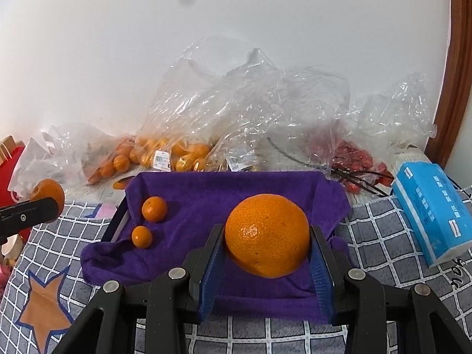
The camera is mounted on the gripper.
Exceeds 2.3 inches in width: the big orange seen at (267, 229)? No
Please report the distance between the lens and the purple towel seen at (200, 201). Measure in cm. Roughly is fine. 35 centimetres or so.
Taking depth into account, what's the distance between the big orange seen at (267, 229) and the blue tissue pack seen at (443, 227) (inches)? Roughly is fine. Around 10 inches, point to point.
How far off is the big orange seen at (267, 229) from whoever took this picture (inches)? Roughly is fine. That's 4 inches.
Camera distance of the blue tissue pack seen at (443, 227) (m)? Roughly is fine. Depth: 0.21 metres.
